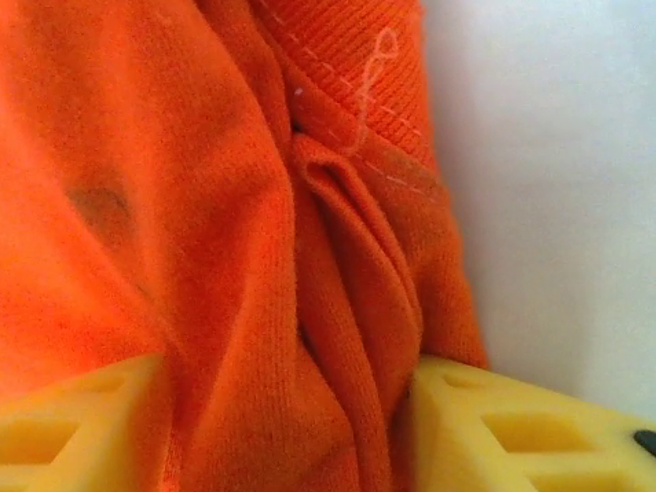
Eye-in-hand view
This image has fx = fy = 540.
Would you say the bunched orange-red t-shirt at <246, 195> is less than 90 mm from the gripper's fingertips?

yes

